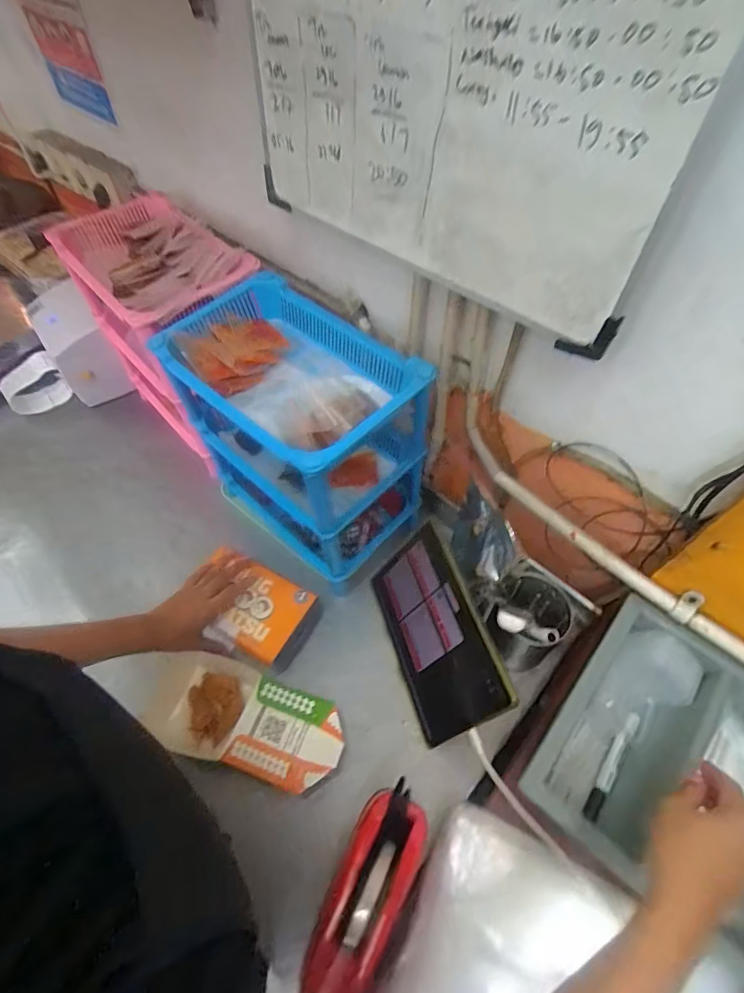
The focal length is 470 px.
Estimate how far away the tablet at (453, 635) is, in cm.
63.2
